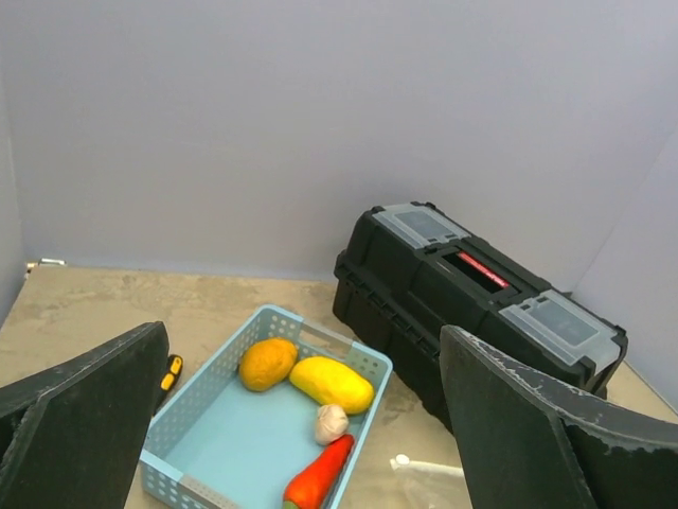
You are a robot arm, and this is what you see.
How far is the spot at <197, 87> to the spot at <150, 141>, in centimeters?
Answer:
11.5 centimeters
Distance from camera to the spot at <531, 23>: does it exceed 37 centimeters? True or false?
Answer:
True
Measure how far the spot at <531, 23> and the spot at <350, 469> are from each other. I need it in centimeters.
Answer:
72.9 centimeters
How far does the camera sit from the spot at <150, 141>, in centimeters?
Answer:
71.5 centimeters
the depth at the spot at <200, 433>, in centimeters?
Answer:
56.4 centimeters
For the spot at <545, 53> and the spot at <350, 469>, which is farther from the camera?
Answer:
The spot at <545, 53>
What's the range from the camera to the spot at <197, 87>, in centimeters?
Answer:
68.8 centimeters
I'd like the distance from the camera to the spot at <340, 303>. I need it in centimeters.
Answer:
80.6 centimeters
